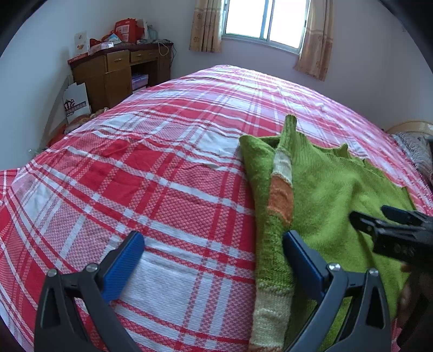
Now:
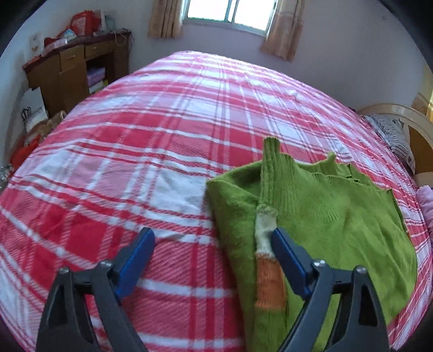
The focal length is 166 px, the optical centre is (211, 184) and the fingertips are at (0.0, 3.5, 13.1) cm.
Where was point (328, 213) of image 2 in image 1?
[337, 179]
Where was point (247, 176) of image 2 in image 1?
[270, 143]
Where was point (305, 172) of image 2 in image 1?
[318, 150]
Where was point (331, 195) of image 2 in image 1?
[341, 170]
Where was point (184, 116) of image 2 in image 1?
[224, 106]
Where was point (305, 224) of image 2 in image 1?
[315, 179]
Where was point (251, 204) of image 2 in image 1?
[271, 151]
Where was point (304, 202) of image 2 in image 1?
[314, 165]
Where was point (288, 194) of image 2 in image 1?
[300, 154]
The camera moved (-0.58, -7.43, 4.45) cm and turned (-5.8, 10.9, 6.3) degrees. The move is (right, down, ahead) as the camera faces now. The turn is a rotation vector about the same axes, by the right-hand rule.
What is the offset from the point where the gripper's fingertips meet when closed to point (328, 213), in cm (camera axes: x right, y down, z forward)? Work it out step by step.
Same point in image 1: (337, 179)
Lens distortion: too large to triangulate
Estimated depth ≈ 15.4 cm
Right of the camera ≈ 13.5 cm
Down from the camera ≈ 3.4 cm
Offset = (right, down, depth) − fingertips = (13.5, 3.4, 15.4) − (0.0, 3.5, 13.1) = (13.5, -0.1, 2.3) cm
Is that point where the fingertips would close? no
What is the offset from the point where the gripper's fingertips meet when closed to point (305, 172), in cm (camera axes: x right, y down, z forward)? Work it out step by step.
Same point in image 1: (318, 150)
Lens distortion: too large to triangulate
Estimated depth ≈ 18.4 cm
Right of the camera ≈ 11.8 cm
Down from the camera ≈ -1.5 cm
Offset = (right, down, depth) − fingertips = (11.8, -1.5, 18.4) − (0.0, 3.5, 13.1) = (11.8, -5.0, 5.3) cm
Is that point where the fingertips would close? no
